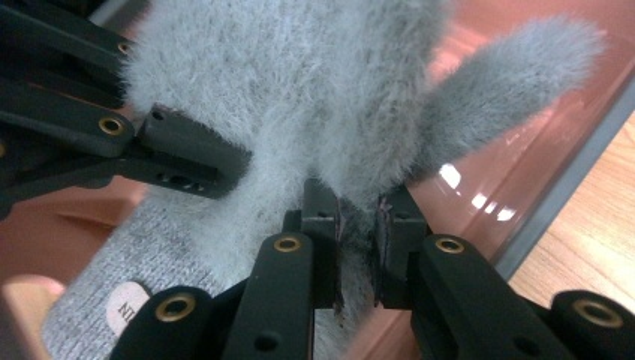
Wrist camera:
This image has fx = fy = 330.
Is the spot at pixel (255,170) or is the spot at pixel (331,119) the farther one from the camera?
the spot at pixel (255,170)
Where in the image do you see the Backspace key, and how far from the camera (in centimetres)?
not in view
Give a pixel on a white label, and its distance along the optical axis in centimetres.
(123,306), 10.9 cm
